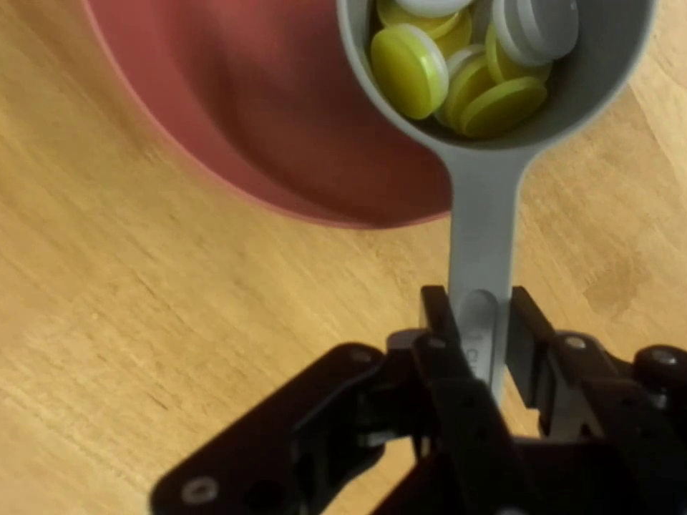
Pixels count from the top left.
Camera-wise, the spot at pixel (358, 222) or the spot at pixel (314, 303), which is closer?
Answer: The spot at pixel (358, 222)
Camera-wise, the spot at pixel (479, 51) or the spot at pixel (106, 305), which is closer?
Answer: The spot at pixel (479, 51)
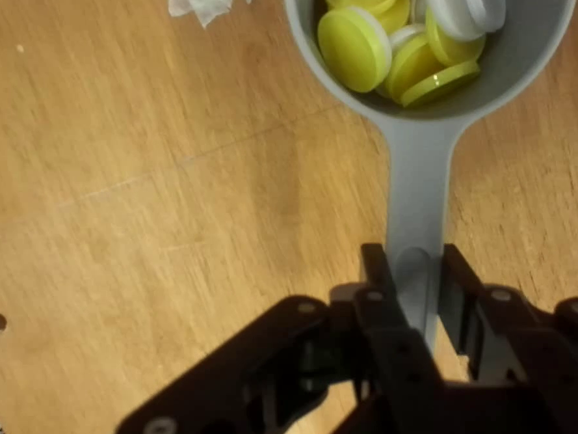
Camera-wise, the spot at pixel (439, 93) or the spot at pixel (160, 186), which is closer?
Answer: The spot at pixel (439, 93)
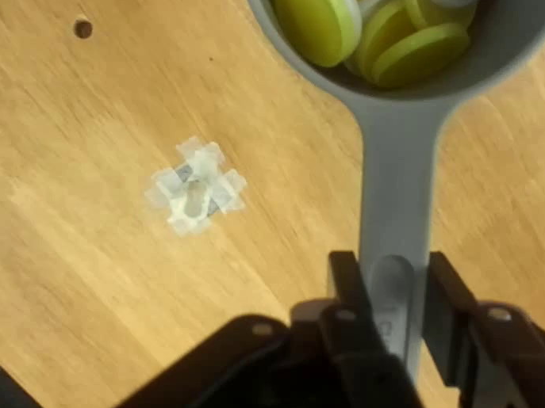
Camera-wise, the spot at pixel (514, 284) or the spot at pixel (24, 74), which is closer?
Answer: The spot at pixel (24, 74)
